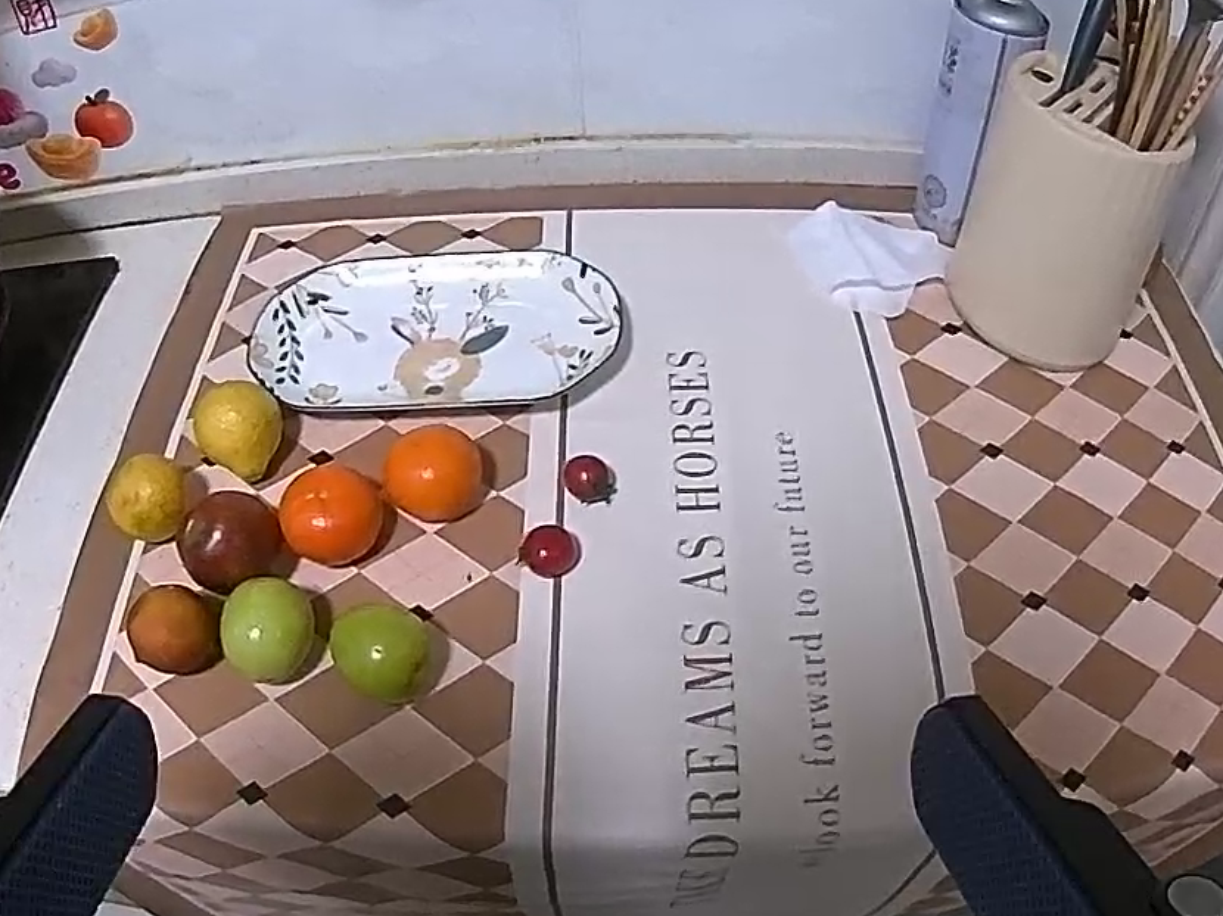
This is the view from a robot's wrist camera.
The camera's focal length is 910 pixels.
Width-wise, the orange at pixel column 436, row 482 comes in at 6.2 centimetres.
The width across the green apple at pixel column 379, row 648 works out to 5.5 centimetres.
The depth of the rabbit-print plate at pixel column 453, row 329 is 67.4 centimetres.
